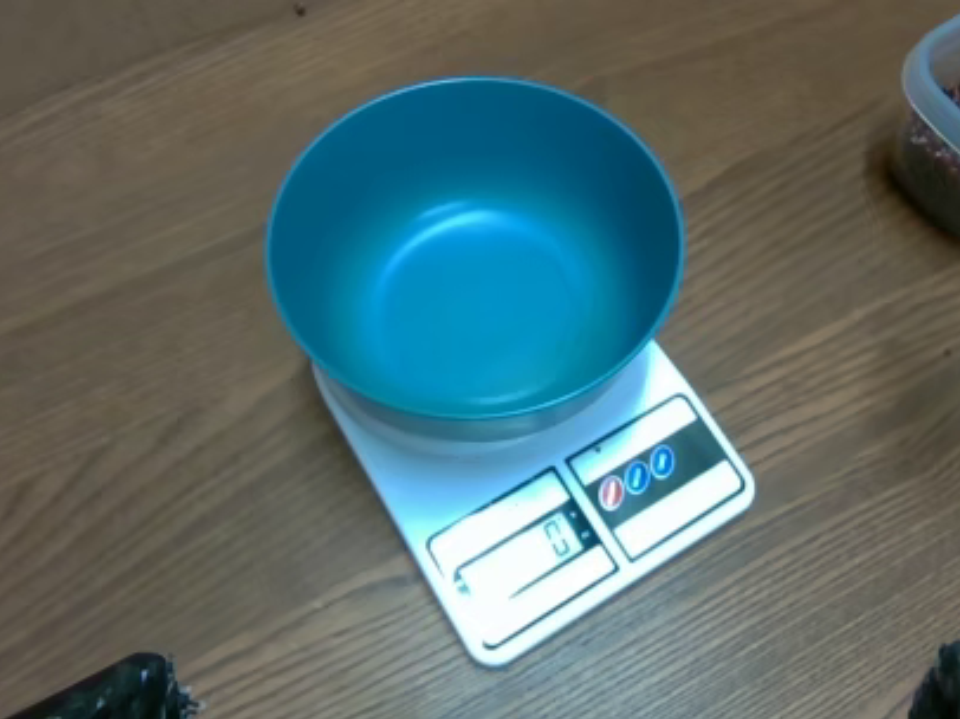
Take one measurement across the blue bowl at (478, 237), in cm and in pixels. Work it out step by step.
Physical span ≈ 16.6 cm
Edges: (268, 249), (684, 249)
Span in pixels = 684 - 268 = 416 px
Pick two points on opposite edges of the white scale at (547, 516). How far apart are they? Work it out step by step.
Physical span ≈ 15.2 cm
Edges: (397, 525), (673, 365)
Span in pixels = √((673 - 397)² + (525 - 365)²) = 319 px
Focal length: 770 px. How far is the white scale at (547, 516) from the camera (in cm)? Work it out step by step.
Distance from the camera = focal length · physical span / span in pixels = 770 · 15.2 / 319 = 36.7 cm
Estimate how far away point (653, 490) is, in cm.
35.5
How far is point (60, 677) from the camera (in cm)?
32.8
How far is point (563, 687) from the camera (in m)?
0.335
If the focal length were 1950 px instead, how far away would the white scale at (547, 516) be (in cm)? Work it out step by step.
Distance from the camera = focal length · physical span / span in pixels = 1950 · 15.2 / 319 = 92.9 cm
